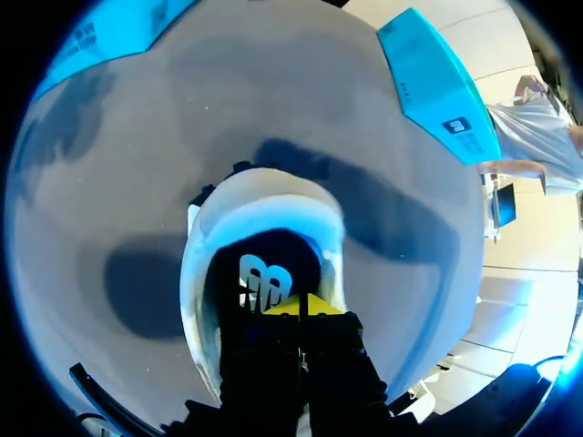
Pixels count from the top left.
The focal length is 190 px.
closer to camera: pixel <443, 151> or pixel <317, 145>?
pixel <317, 145>
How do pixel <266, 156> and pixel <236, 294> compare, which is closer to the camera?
pixel <236, 294>
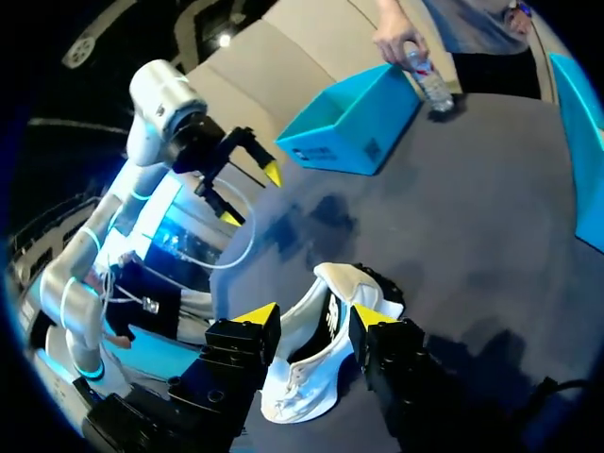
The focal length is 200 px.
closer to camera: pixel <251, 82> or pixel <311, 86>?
pixel <251, 82>
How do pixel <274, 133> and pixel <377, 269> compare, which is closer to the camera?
pixel <377, 269>
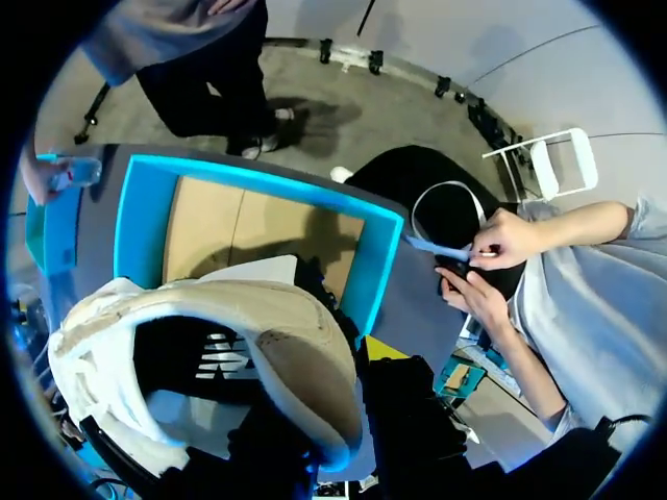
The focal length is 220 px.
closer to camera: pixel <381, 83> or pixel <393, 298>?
pixel <393, 298>
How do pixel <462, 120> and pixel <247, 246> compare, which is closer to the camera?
pixel <247, 246>
